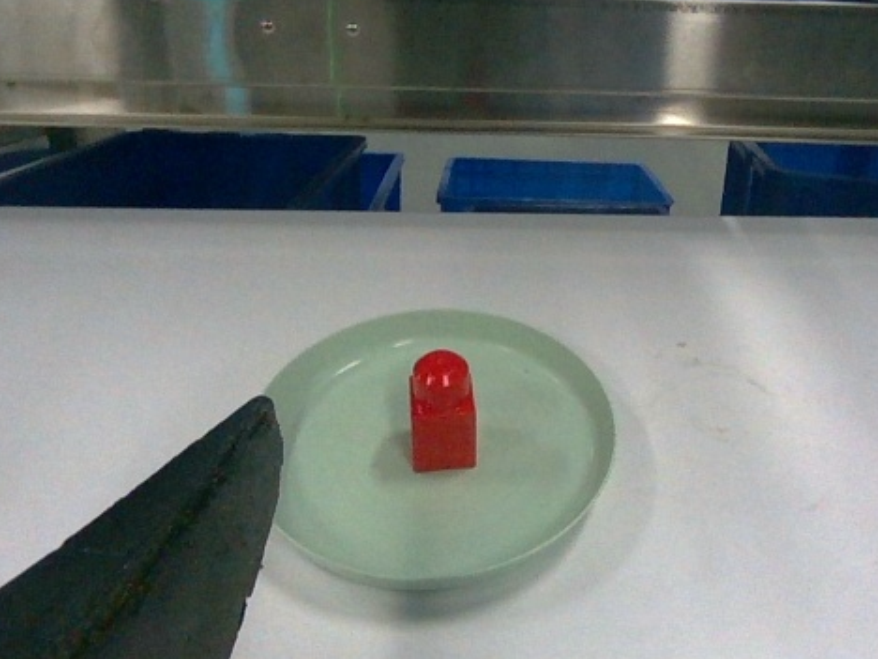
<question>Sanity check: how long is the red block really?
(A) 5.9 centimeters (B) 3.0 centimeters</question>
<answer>(A)</answer>
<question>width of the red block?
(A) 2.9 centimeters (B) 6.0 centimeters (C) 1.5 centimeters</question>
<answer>(A)</answer>
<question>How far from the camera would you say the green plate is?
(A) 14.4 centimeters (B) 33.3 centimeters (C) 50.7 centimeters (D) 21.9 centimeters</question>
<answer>(B)</answer>
